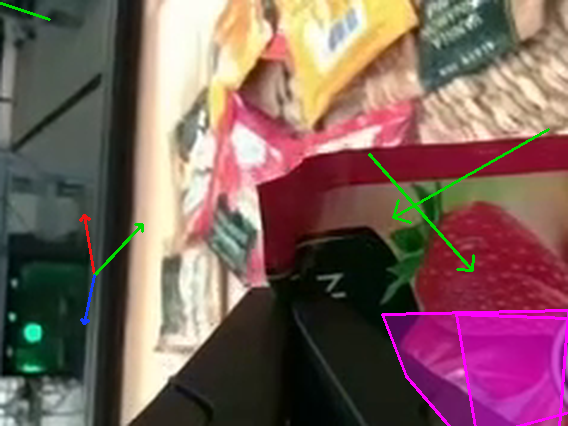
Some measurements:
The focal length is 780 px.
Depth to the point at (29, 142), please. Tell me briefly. Roughly 433.7 cm.
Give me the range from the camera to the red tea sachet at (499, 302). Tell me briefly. Somewhere near 11.2 cm.
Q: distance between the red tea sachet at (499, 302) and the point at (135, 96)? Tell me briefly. Best guess: 44.3 cm.
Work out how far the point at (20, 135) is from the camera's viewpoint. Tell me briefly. Somewhere near 439.6 cm.
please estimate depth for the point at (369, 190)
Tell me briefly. 11.0 cm from the camera.
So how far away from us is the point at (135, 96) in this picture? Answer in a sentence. It's 52.5 cm away.
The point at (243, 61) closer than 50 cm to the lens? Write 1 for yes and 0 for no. 1
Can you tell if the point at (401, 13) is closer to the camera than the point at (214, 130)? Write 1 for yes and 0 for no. 1
